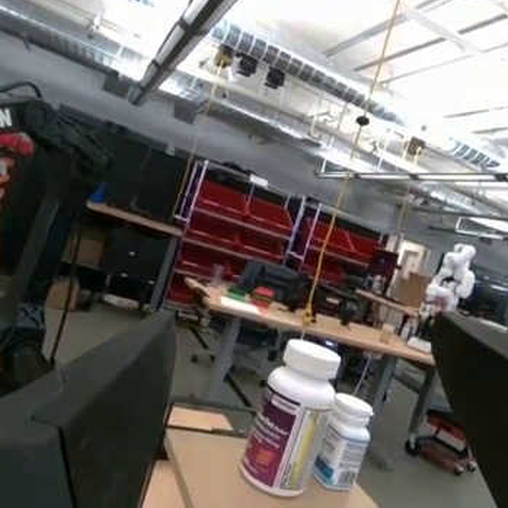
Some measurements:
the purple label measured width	3.4 cm
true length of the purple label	7.7 cm
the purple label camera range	41.2 cm
